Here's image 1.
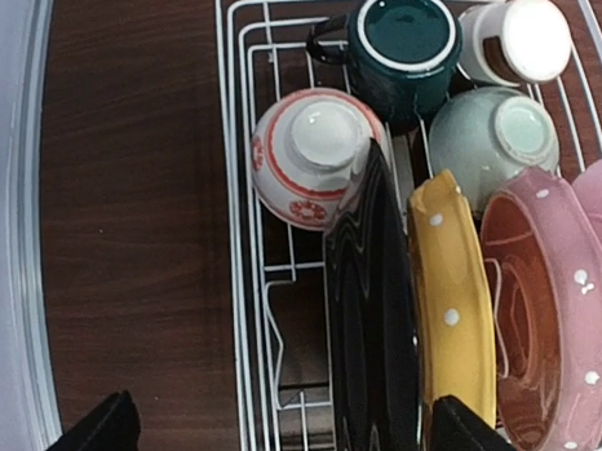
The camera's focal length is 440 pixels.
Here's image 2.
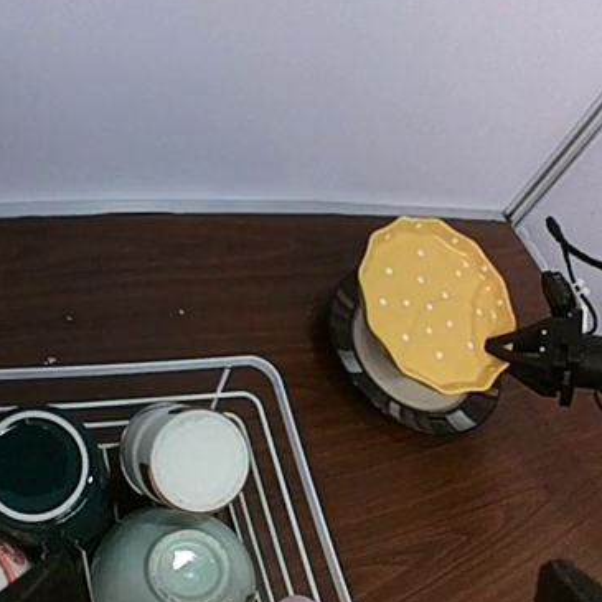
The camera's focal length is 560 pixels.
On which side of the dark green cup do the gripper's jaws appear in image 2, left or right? Right
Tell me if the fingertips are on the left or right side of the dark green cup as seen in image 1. Left
